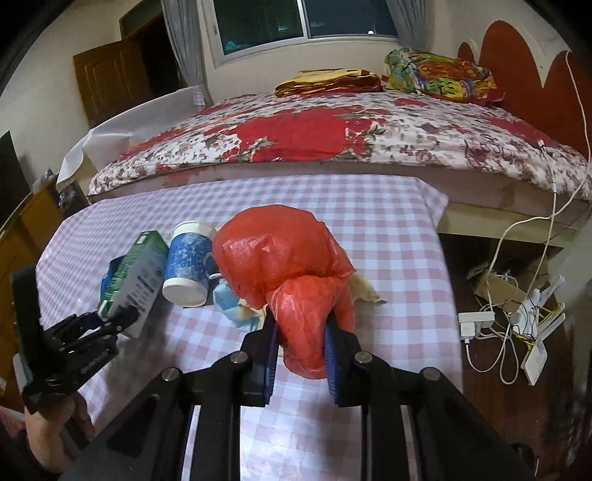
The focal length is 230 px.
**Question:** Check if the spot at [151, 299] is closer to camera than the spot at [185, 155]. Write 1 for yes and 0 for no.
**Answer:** 1

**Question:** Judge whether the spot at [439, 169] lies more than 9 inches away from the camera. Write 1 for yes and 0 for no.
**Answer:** 1

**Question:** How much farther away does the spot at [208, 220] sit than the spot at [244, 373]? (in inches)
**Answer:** approx. 11.9 inches

